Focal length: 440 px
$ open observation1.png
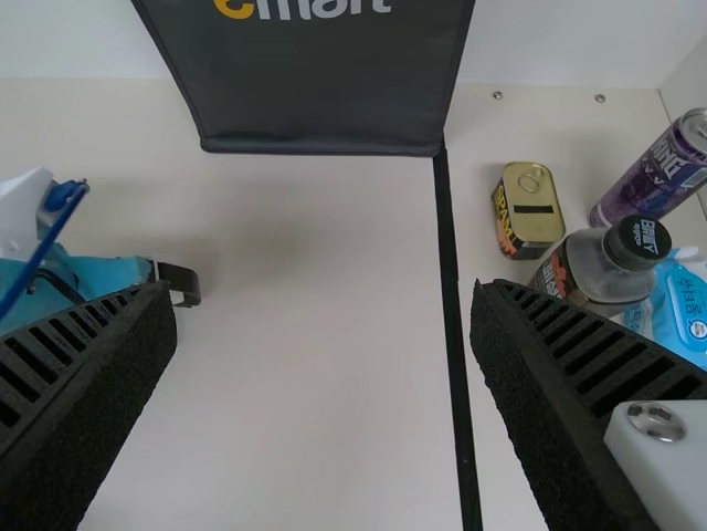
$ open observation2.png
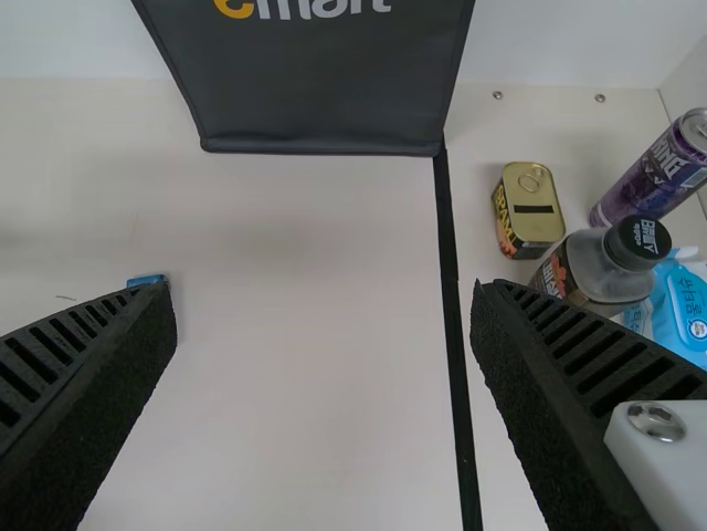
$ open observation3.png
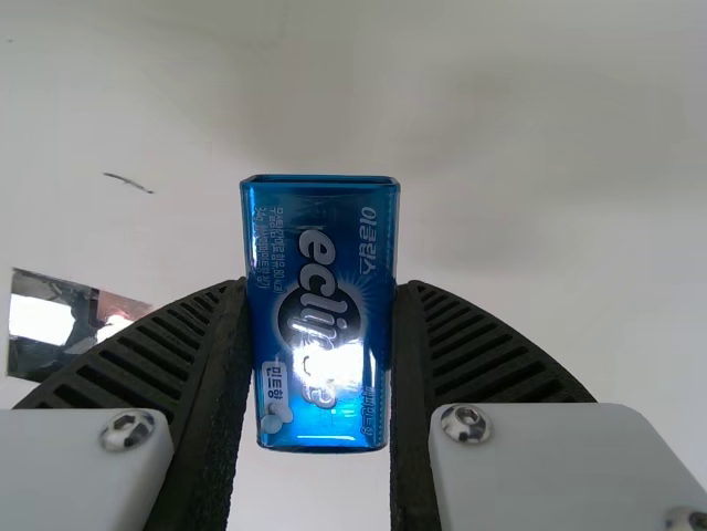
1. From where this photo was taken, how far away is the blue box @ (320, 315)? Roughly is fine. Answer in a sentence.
Its depth is about 11 centimetres.
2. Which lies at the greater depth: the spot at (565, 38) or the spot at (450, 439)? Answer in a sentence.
The spot at (565, 38), it's more distant.
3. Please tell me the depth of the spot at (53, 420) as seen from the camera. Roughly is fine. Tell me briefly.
Close to 6 centimetres.
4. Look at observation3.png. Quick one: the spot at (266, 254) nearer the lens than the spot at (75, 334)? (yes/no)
yes
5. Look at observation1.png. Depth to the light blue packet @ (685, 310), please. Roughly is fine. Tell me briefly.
Close to 37 centimetres.
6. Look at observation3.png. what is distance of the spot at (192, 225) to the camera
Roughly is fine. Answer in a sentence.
The depth is 20 centimetres.
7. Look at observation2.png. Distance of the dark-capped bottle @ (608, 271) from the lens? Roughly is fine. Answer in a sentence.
Its depth is about 34 centimetres.
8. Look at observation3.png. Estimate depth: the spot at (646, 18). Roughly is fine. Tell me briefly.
Somewhere near 17 centimetres.
